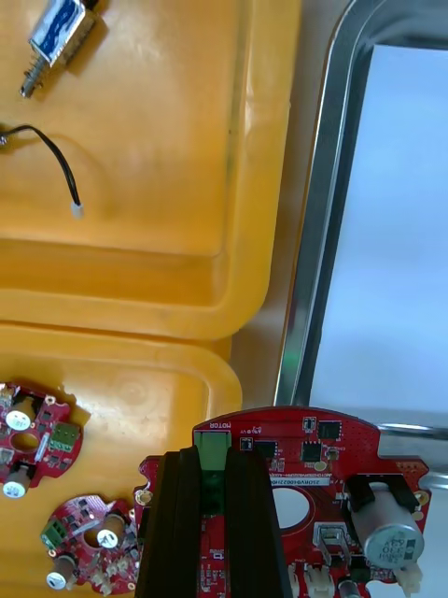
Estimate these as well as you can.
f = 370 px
Q: Who's farther from the camera here, the point at 318,363 or the point at 168,151?
A: the point at 318,363
B: the point at 168,151
A: A
Q: What is the depth value of the point at 159,289?
A: 332 mm
B: 165 mm
C: 668 mm
D: 82 mm
A: B
Q: Would the point at 321,400 be farther from the viewpoint than the point at 193,137?
A: No
B: Yes
A: B
